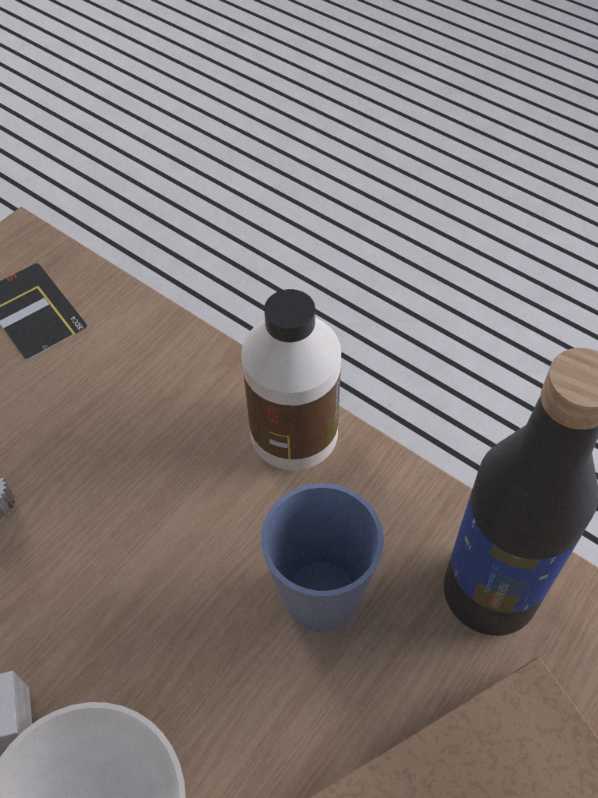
what's the real distance the bottle near (529, 504) to the card near (36, 312)
Roughly is fine. Answer in a sentence.
Answer:
A straight line from the bottle near (529, 504) to the card near (36, 312) would be 44 centimeters long.
which one is more distant the bottle near (529, 504) or the cup near (321, 552)
Answer in a sentence.
Answer:
From the camera's viewpoint, the farther of the bottle near (529, 504) and the cup near (321, 552) is the cup.
How far is the card near (36, 312) from me, looking through this camera? Roughly is fine. Answer in a sentence.
Answer:
The camera is separated from the card near (36, 312) by 68 centimeters.
Is point (318, 316) out past 300 centimeters from the camera?
Answer:
No
Distance of point (470, 470) from camera < 200 centimeters?
Answer:
Yes
Of the two, point (562, 696) and point (99, 82), which one is farther back? Answer in a sentence.
Answer:
Of the two, point (562, 696) and point (99, 82), the farther is point (99, 82).
i need the depth for point (435, 623)
Roughly is fine. Answer in a sentence.
Answer:
Point (435, 623) has a depth from the camera of 53 centimeters.
